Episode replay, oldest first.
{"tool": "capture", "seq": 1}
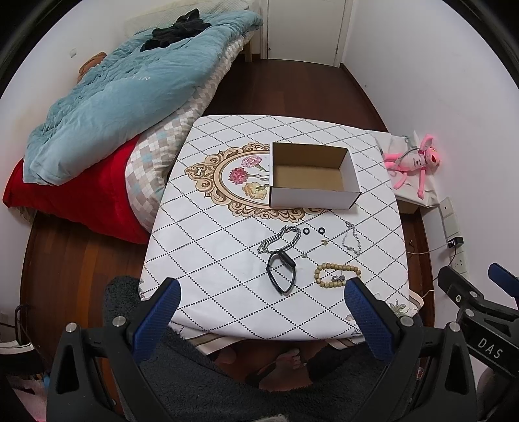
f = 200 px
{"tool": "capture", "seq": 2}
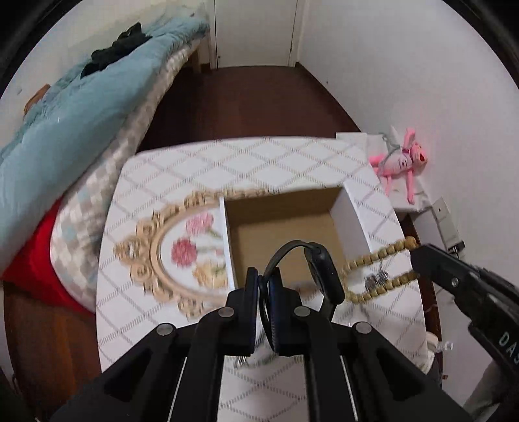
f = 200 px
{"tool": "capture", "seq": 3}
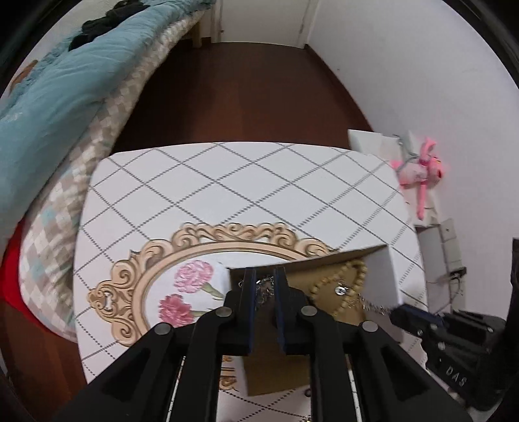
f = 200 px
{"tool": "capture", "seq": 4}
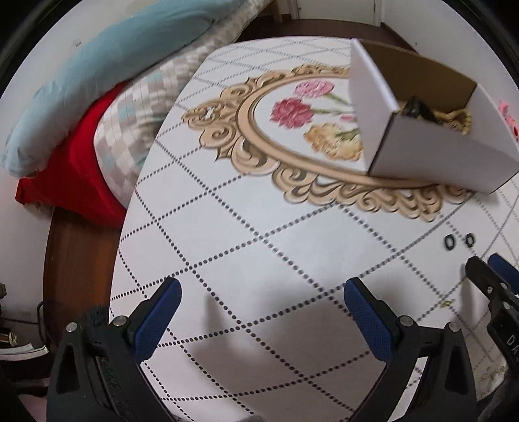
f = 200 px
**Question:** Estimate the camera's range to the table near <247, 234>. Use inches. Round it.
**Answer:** 6 inches

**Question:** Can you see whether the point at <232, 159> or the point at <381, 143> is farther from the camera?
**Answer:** the point at <232, 159>

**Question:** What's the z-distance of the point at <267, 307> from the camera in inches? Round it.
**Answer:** 5 inches

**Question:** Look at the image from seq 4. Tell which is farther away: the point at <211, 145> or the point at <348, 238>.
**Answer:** the point at <211, 145>

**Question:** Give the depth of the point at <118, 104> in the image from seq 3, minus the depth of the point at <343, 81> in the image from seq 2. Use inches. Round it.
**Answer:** -29 inches

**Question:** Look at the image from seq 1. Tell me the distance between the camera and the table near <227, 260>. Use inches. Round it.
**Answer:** 14 inches

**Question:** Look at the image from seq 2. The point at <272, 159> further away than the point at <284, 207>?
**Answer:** yes

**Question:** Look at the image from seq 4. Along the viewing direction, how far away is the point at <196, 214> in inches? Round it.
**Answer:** 7 inches

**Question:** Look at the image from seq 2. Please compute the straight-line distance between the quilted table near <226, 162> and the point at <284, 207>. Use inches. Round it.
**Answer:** 6 inches

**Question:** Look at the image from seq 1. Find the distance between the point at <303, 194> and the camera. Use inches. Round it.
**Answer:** 14 inches

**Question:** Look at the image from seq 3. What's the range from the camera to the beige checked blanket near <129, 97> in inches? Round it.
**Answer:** 14 inches

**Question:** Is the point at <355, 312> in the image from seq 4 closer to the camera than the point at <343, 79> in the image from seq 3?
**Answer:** yes

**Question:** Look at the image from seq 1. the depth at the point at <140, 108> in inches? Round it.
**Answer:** 16 inches

